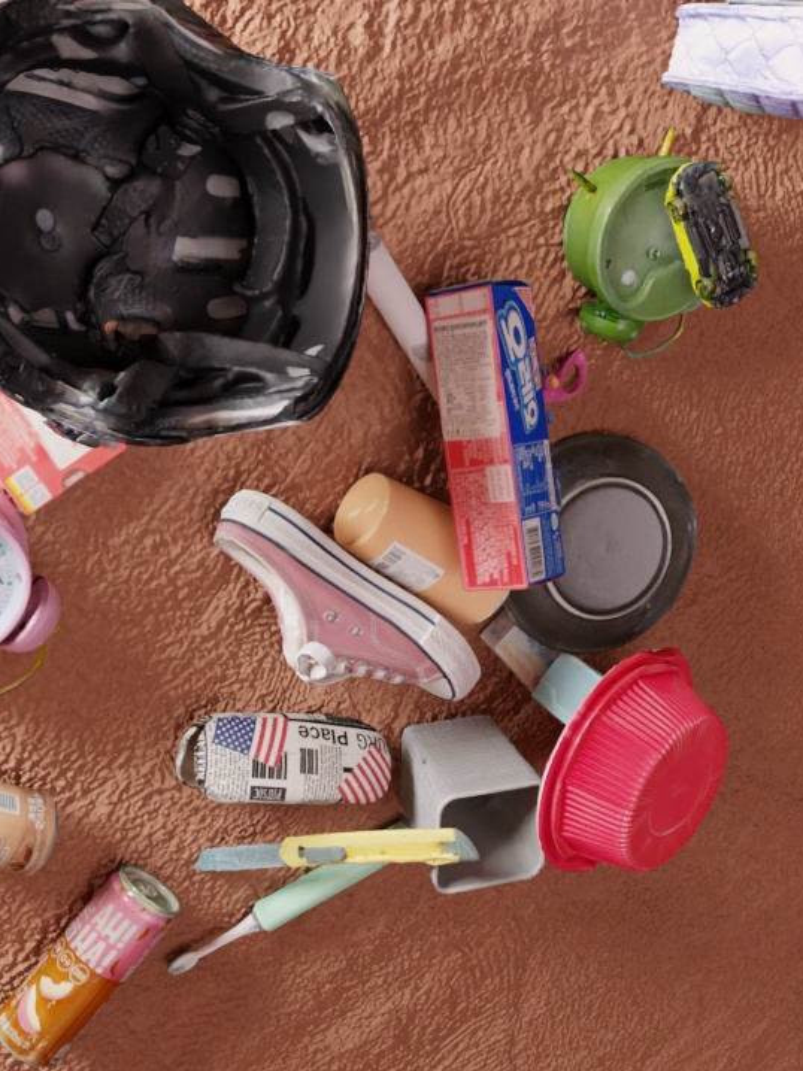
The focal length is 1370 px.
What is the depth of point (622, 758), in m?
1.02
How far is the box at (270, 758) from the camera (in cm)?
100.1
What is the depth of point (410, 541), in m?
0.95
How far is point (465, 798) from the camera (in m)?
1.03
